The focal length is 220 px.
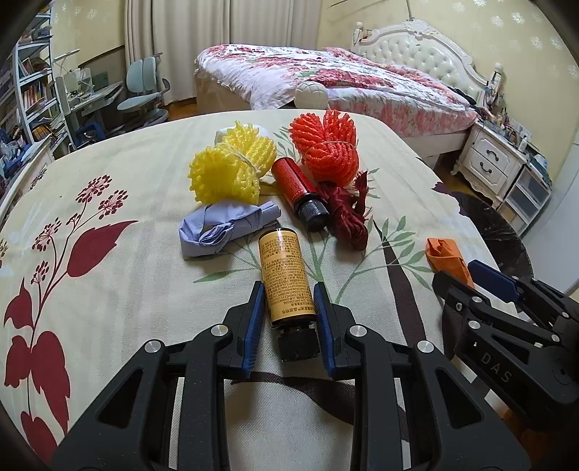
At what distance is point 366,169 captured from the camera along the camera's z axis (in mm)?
230

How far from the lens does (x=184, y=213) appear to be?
0.169 meters

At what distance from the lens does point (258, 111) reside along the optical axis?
13.00 inches

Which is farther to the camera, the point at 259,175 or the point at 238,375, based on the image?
the point at 259,175

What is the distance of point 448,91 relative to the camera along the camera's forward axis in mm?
1096

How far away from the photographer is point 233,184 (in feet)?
0.467

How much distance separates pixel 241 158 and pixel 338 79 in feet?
2.122

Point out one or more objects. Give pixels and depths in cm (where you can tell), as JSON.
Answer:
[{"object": "yellow foam net", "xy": [232, 167]}, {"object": "flowered tablecloth", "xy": [127, 290], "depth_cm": 12.1}, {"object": "orange-red foam net", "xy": [326, 145]}, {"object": "dark red ribbon", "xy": [347, 217], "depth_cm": 14.9}, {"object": "yellow bottle", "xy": [286, 275], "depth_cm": 11.0}, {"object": "red bottle", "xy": [300, 192], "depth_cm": 16.2}]

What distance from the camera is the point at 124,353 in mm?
93

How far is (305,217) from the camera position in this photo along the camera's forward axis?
15.5 centimetres

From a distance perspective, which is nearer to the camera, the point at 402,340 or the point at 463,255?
the point at 402,340

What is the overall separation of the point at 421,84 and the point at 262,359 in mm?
1972

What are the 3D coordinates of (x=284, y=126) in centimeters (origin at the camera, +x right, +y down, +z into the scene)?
(-0.8, -14.9, 28.8)

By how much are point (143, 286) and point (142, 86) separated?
2542mm

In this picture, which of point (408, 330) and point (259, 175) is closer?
point (408, 330)

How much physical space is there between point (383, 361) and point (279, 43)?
331.2cm

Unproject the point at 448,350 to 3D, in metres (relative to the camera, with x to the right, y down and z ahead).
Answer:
(0.107, 0.079, 0.108)

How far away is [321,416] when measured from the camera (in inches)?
3.39
